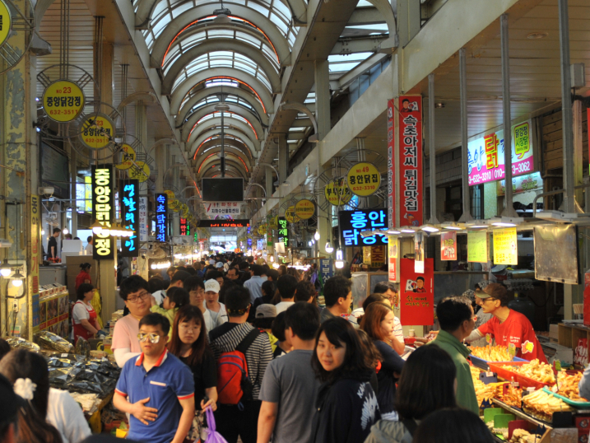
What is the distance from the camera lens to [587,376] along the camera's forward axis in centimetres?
378

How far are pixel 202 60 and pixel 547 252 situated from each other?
21577mm

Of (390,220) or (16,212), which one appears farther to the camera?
(390,220)

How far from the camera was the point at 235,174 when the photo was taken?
199ft

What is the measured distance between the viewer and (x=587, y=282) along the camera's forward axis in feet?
24.4

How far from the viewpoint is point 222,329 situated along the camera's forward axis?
4.94 metres

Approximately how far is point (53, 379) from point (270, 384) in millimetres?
2629

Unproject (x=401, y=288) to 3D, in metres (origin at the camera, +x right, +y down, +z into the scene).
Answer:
(1.31, 0.85, 7.97)

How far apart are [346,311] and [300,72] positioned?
1290 cm

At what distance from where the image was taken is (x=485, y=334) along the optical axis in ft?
23.8

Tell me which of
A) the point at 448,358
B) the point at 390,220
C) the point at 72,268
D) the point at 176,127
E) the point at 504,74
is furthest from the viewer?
the point at 176,127

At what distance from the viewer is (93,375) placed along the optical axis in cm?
550

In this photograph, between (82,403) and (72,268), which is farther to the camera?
(72,268)

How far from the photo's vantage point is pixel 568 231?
512 cm

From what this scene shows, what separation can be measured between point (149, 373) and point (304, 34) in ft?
40.7

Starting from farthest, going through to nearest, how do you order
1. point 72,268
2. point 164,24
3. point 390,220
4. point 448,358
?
1. point 164,24
2. point 72,268
3. point 390,220
4. point 448,358

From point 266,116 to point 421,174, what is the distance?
21.6 metres

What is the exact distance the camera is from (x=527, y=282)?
1384 centimetres

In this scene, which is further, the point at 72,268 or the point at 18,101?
the point at 72,268

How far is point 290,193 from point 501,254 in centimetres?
1753

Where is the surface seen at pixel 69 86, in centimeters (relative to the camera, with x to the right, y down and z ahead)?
(-323, -192, 880)

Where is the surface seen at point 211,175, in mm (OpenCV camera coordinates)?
(-8117, -4338, 59819)

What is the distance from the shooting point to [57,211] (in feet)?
67.1
